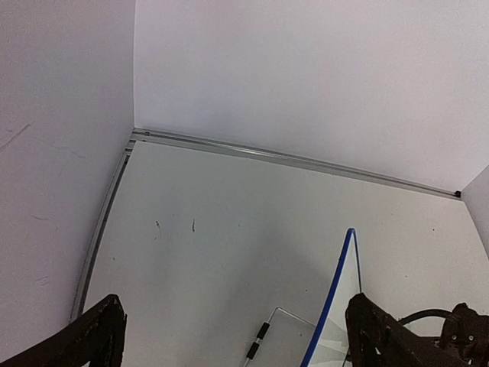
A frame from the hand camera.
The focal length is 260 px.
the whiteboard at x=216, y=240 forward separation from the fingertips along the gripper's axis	29.1 cm
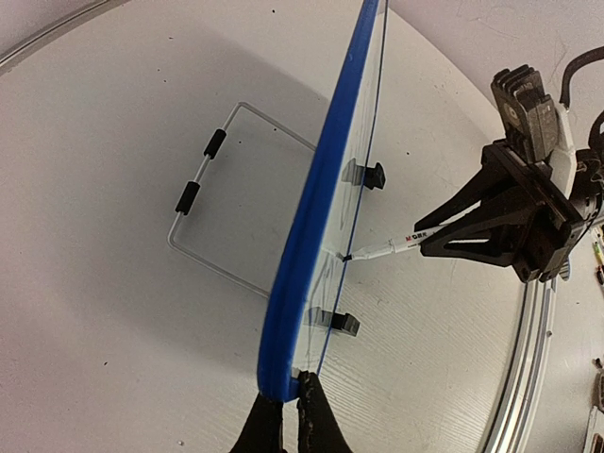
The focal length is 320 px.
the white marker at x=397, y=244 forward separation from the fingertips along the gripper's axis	12.0 cm
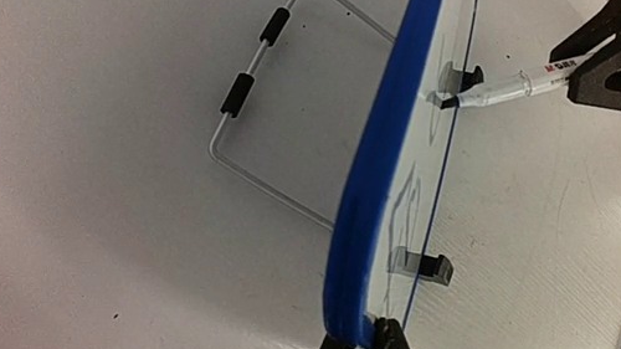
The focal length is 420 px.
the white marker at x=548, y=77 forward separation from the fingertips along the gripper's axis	8.3 cm
